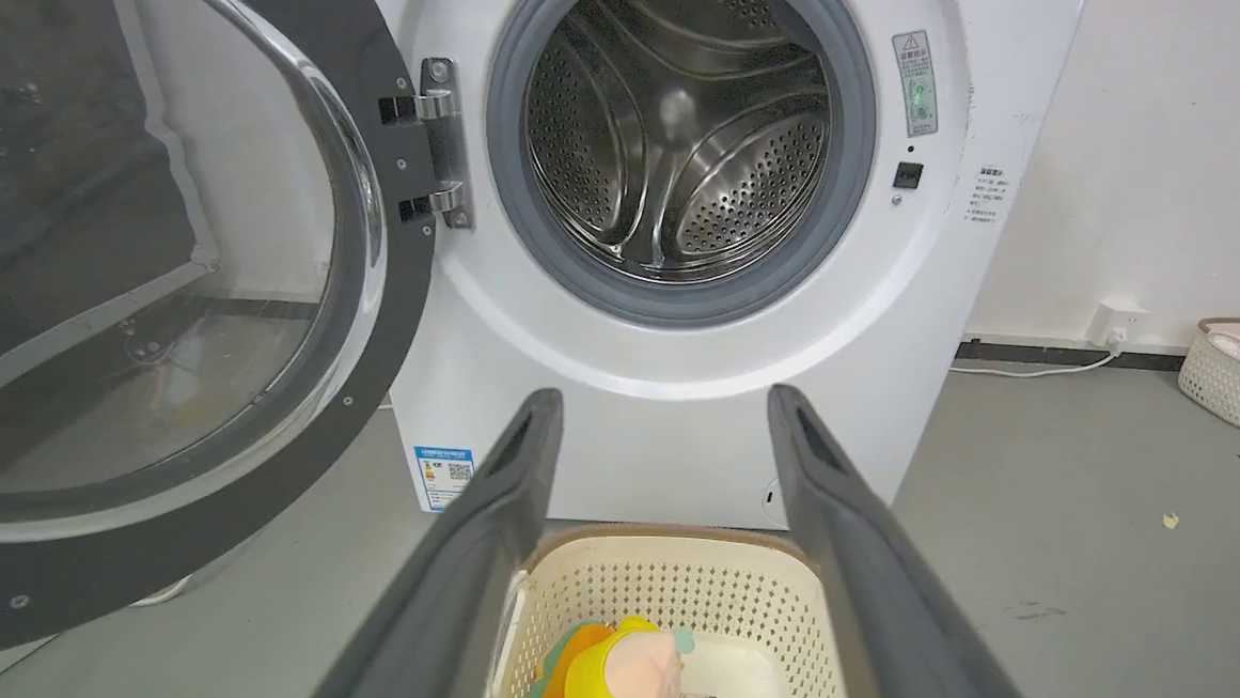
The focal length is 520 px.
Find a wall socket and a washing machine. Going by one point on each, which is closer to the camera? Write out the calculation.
Wall socket: pixel (1117, 316), depth ≈ 105.1 cm
Washing machine: pixel (628, 206), depth ≈ 84.3 cm
Depths: 84.3 < 105.1
Closer to the camera: washing machine
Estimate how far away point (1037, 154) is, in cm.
91.0
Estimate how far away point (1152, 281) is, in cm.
104.3
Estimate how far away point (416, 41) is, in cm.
41.1
